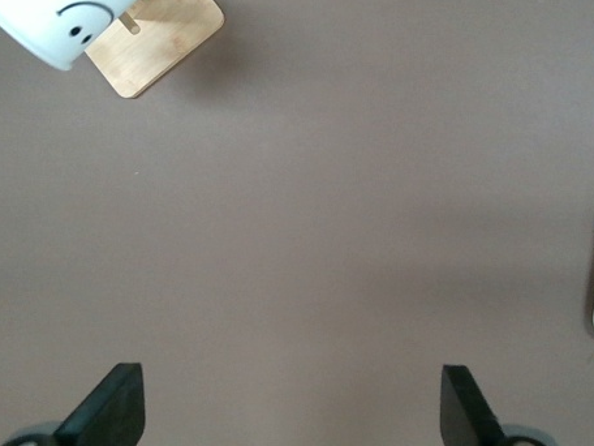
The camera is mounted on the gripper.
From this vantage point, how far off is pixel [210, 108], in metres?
0.622 metres
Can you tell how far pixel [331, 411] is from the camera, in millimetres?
670 millimetres
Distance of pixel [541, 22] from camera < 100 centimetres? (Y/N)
Y
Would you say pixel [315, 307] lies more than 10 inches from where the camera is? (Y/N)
Y
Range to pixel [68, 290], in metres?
0.670 metres
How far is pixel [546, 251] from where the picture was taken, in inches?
24.3 inches
